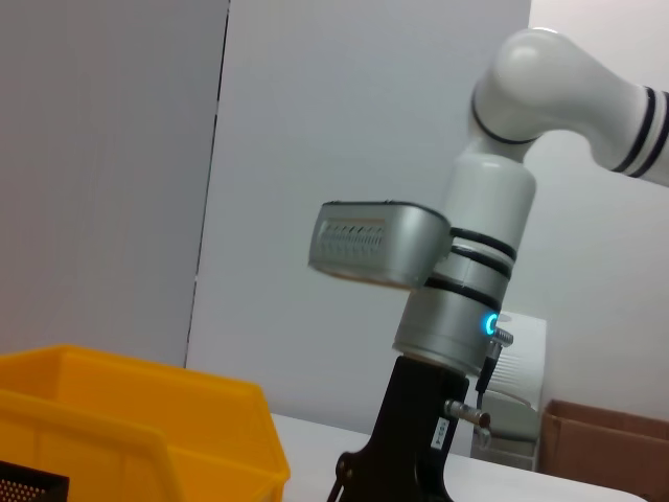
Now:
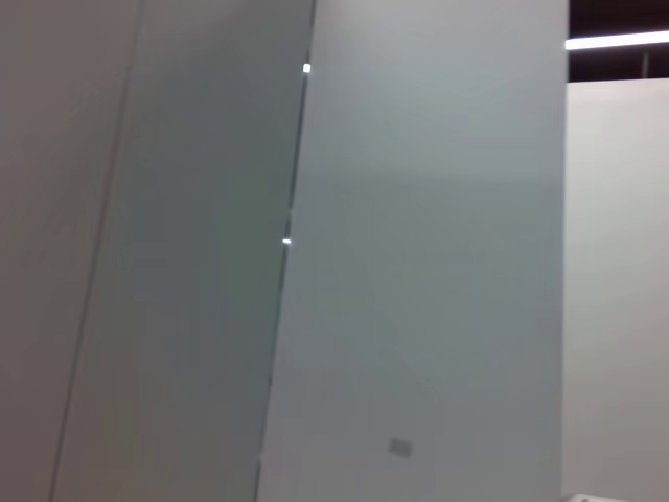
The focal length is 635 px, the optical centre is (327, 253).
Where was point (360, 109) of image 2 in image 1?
out of view
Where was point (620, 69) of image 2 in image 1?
out of view
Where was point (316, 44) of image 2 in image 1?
out of view
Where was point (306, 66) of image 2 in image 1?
out of view
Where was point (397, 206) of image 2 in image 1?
out of view
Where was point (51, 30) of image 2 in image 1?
out of view
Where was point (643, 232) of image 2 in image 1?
[625, 49]
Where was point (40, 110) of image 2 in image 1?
out of view
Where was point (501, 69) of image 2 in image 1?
out of view
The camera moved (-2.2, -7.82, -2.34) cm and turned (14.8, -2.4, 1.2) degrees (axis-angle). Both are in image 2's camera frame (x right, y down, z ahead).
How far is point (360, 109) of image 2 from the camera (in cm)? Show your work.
Match in image 1: out of view, so can't triangulate
Depth by eye ≈ 99.8 cm
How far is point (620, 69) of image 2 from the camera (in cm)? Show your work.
Match in image 1: out of view, so can't triangulate
Depth by eye ≈ 361.1 cm
